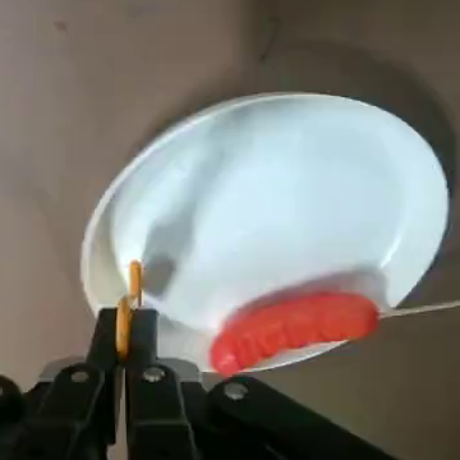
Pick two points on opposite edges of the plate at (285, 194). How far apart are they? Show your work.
True span ≈ 17.9 cm
Edges: (84, 282), (438, 159)
Span in the image = √((438 − 84)² + (282 − 159)²) = 375 px
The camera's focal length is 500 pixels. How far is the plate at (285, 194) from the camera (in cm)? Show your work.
Distance from the camera = focal length × true span / span in the image = 500 × 17.9 / 375 = 23.9 cm
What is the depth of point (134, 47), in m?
0.200
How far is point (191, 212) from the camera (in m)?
0.240
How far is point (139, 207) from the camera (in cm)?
23.5
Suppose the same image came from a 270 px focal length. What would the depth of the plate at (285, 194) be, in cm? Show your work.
Distance from the camera = focal length × true span / span in the image = 270 × 17.9 / 375 = 12.9 cm
